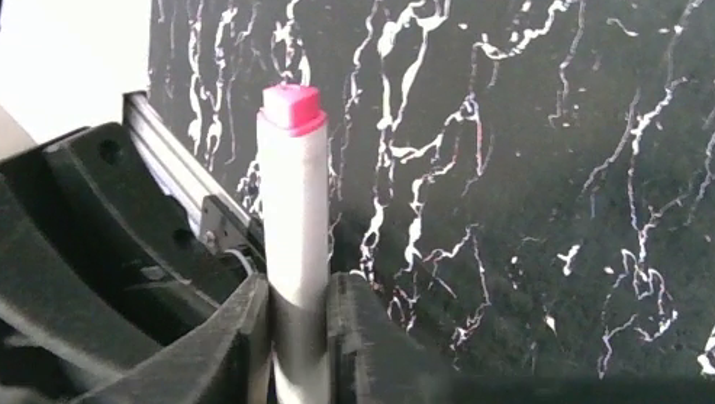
depth reading for the spot at (0, 294): 13.8 cm.
measured depth of the spot at (373, 280): 40.6 cm.
the spot at (65, 265) depth: 15.1 cm.
depth of the spot at (447, 271): 35.1 cm.
camera-to-spot at (197, 365) distance: 8.7 cm.
spatial distance the spot at (197, 365) to the spot at (447, 271): 27.4 cm.
nearer item, the spot at (617, 359) vs the spot at (300, 183): The spot at (300, 183).
